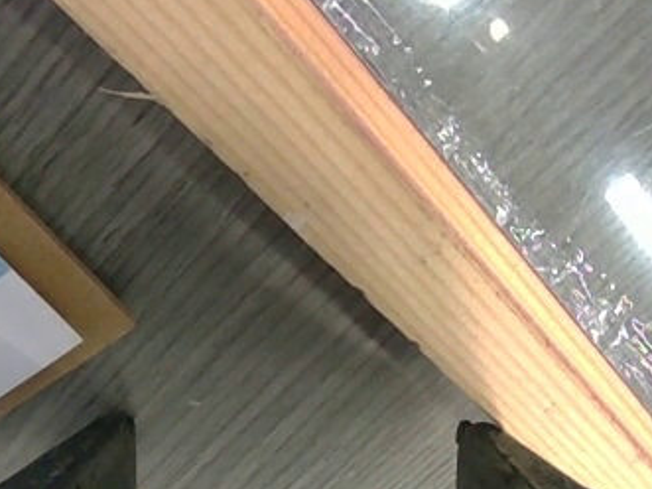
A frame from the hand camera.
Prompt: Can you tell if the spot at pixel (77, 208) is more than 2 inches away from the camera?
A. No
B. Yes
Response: B

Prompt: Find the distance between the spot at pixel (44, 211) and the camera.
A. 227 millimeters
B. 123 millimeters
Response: B

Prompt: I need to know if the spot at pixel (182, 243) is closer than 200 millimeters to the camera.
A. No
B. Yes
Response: B

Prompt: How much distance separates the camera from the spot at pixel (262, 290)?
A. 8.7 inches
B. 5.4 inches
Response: B

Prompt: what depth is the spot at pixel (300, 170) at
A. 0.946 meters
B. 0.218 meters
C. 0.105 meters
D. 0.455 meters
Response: C

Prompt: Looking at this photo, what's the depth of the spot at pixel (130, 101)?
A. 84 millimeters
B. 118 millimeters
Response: B

